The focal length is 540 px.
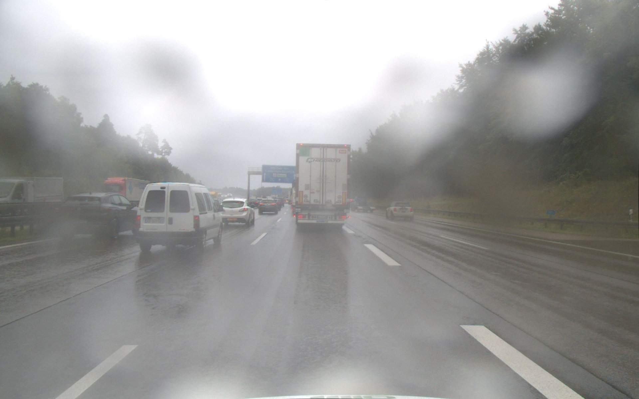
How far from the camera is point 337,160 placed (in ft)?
83.3

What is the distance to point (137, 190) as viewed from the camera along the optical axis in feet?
46.1

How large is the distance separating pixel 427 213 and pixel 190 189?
49.6m

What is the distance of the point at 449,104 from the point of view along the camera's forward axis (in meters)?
74.1

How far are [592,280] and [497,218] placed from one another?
33405mm

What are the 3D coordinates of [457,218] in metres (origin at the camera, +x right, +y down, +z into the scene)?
(12.31, 1.97, 49.74)

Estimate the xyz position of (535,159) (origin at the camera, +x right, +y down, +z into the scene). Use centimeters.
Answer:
(1899, -315, 4840)

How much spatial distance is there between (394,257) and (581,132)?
32443 mm

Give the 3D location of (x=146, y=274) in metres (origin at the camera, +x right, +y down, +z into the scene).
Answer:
(-4.74, 2.00, 14.31)

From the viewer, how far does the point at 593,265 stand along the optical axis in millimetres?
13113

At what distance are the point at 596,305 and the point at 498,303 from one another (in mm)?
1528

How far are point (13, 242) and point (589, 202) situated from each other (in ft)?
97.9

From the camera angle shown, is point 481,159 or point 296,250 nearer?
point 296,250

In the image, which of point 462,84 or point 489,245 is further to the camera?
point 462,84

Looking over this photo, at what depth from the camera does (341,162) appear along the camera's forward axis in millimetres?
25433

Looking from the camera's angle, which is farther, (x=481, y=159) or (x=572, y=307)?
(x=481, y=159)

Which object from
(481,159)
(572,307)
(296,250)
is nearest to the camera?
(572,307)

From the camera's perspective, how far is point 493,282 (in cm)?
992

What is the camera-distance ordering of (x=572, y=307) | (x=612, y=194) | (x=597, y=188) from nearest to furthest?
(x=572, y=307), (x=612, y=194), (x=597, y=188)

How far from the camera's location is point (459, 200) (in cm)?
5817

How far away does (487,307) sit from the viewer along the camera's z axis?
7.73 metres

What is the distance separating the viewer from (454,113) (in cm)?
7708

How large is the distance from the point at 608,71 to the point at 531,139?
1389 cm
